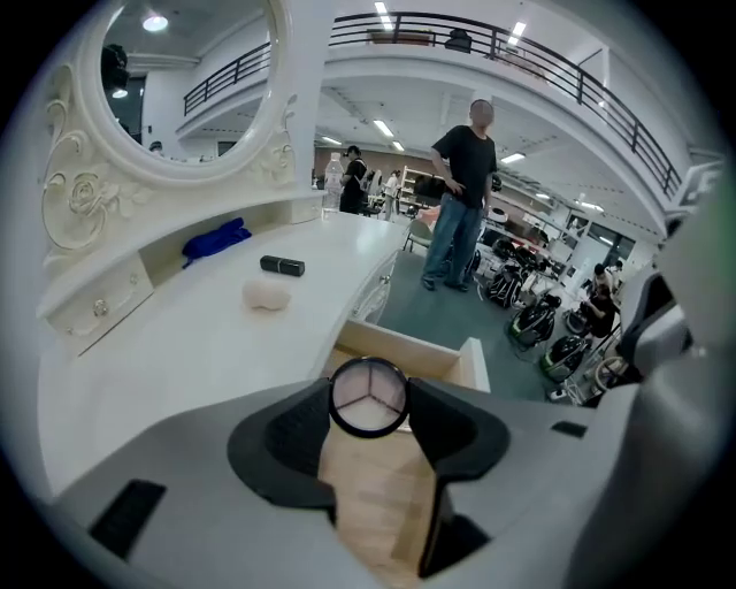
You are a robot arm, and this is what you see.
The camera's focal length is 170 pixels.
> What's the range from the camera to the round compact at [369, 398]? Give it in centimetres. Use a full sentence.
The z-distance from the camera to the round compact at [369, 398] is 8.8 centimetres.
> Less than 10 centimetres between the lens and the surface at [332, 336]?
no
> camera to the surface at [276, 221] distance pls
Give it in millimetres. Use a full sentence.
The surface at [276, 221] lies at roughly 479 millimetres from the camera.
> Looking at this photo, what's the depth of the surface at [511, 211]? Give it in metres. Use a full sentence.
The surface at [511, 211] is at a depth of 1.961 metres.
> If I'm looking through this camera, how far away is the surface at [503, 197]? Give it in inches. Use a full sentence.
The estimated depth of the surface at [503, 197] from the camera is 72.2 inches.
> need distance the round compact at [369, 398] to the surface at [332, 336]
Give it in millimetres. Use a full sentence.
The surface at [332, 336] lies at a distance from the round compact at [369, 398] of about 111 millimetres.
